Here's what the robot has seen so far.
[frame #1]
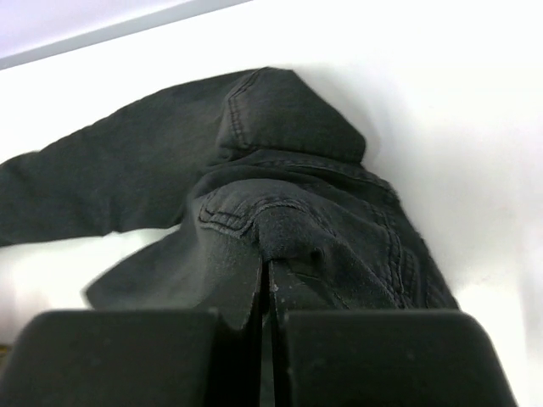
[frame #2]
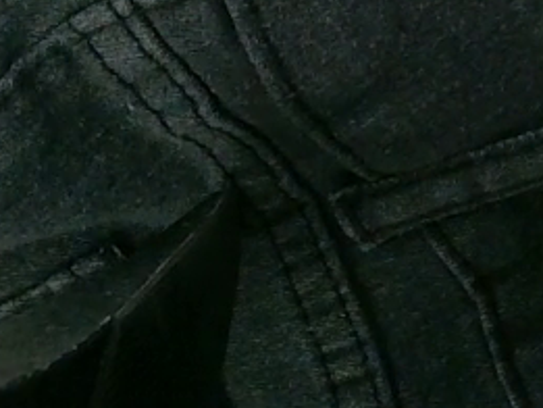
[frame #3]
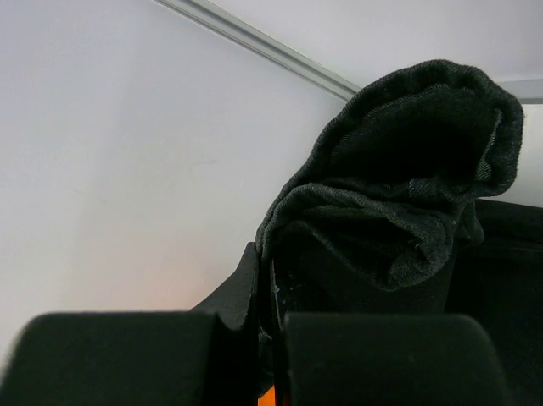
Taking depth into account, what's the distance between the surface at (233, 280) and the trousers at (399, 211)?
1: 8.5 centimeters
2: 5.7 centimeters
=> 2
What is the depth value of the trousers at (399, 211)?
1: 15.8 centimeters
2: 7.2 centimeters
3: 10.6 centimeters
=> 3
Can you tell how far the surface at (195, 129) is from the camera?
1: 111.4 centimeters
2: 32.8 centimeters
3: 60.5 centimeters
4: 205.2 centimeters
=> 3
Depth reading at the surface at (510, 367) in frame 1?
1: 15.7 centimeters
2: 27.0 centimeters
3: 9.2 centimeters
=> 2
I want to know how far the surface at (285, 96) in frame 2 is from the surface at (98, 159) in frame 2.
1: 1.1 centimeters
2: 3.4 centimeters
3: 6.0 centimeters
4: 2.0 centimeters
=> 2
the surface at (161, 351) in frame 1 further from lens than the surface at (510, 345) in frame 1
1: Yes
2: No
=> 2
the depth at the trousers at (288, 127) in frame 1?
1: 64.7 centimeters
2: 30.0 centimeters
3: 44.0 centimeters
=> 2
